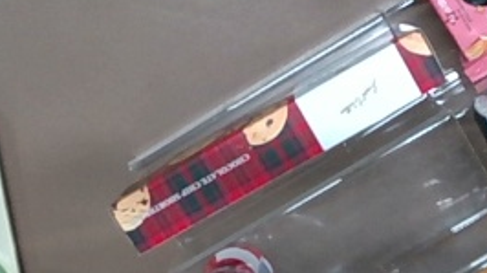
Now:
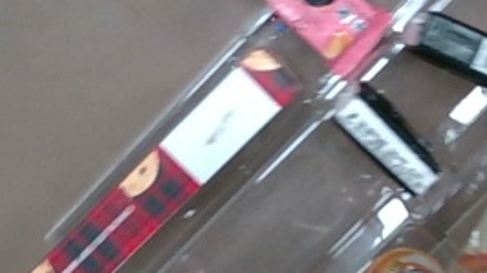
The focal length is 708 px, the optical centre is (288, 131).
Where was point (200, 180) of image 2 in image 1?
[324, 146]
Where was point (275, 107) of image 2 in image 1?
[417, 93]
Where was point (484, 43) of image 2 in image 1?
out of view
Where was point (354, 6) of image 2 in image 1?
out of view
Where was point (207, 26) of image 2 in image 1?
out of view
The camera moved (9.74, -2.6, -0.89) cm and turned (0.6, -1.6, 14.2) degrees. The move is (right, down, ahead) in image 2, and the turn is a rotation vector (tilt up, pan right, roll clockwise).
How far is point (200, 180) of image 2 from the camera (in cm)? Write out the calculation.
In image 1: (324, 146)
Lens distortion: small
With the camera's turn undone = (324, 146) rotated by (-0.6, 1.6, -14.2) degrees = (347, 142)
Disparity in x = 347 - 200 = 147 px
Pixels from centre = 347 - 288 = 59 px
Depth = (focal length × move right - pixels from centre × move ahead) / disparity = (708 × 9.74 - 59 × (-0.89)) / 147 = (6895.92 - (-52.51)) / 147 = 6948.43 / 147 = 47.3 cm
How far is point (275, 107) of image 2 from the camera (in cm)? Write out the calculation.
In image 1: (417, 93)
Lens distortion: small
With the camera's turn undone = (417, 93) rotated by (-0.6, 1.6, -14.2) degrees = (425, 67)
Disparity in x = 425 - 275 = 150 px
Pixels from centre = 425 - 288 = 137 px
Depth = (focal length × move right - pixels from centre × move ahead) / disparity = (708 × 9.74 - 137 × (-0.89)) / 150 = (6895.92 - (-121.93)) / 150 = 7017.85 / 150 = 46.8 cm
